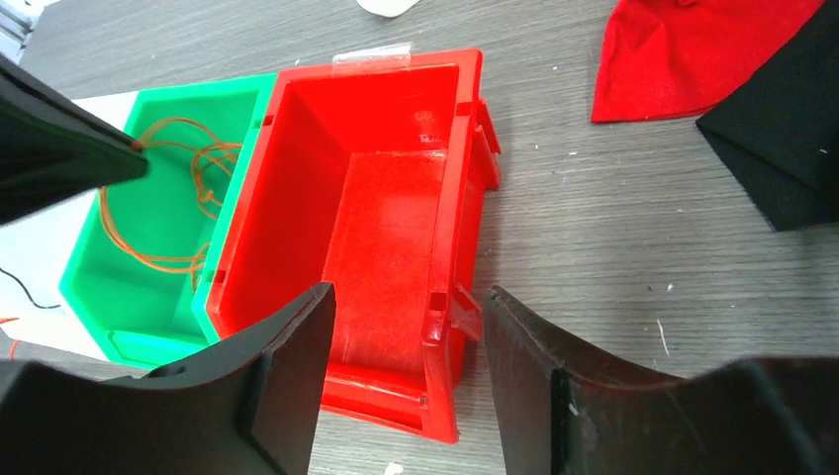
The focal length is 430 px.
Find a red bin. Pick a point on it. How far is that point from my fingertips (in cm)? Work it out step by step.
Where the fingertips would meet: at (405, 294), depth ≈ 14.9 cm
Red bin: at (374, 170), depth ≈ 29.3 cm
Ahead = object depth − fingertip depth = 29.3 − 14.9 = 14.4 cm
Right of the fingertips ≈ -2.4 cm
Down from the fingertips ≈ -6.7 cm
Total distance = √(ahead² + right² + down²) = √(14.4² + (-2.4)² + (-6.7)²) = 16.1 cm
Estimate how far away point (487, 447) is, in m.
0.216
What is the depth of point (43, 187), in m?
0.200
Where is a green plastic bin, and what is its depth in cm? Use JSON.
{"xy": [130, 301], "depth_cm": 28.5}
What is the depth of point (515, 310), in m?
0.115
